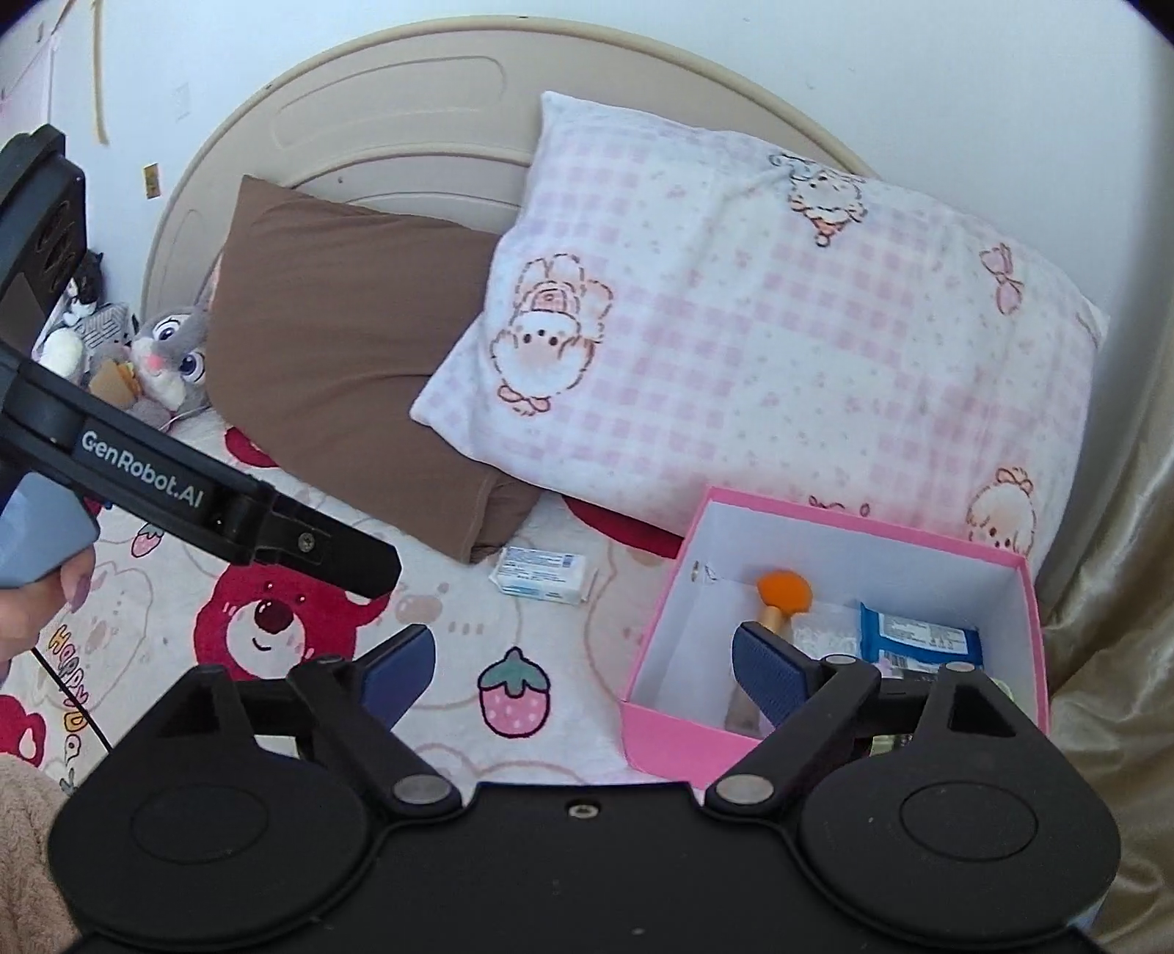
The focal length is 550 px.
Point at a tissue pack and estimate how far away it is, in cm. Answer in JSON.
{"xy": [544, 576], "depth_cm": 48.8}
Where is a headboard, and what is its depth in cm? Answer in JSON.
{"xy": [382, 125], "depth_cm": 55.8}
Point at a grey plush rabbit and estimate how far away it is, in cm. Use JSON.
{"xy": [173, 352], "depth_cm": 69.6}
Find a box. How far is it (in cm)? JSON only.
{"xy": [690, 741], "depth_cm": 30.3}
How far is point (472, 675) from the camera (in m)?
0.44
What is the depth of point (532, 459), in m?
0.49
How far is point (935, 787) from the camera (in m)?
0.05
